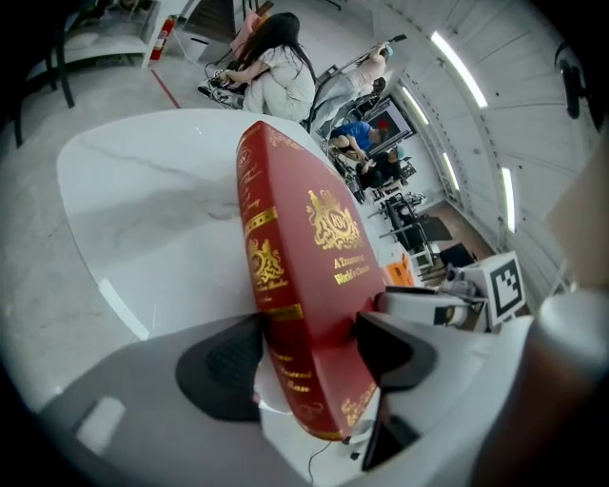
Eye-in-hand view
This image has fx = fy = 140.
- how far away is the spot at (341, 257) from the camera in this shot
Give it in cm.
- Approximately 12.4 cm
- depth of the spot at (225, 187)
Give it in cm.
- Approximately 12.1 cm
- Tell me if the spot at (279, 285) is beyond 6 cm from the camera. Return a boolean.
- True
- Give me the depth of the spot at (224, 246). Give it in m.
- Approximately 0.104 m
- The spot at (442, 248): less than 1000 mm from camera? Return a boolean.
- False
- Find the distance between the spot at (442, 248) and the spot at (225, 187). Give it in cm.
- Approximately 489.5 cm
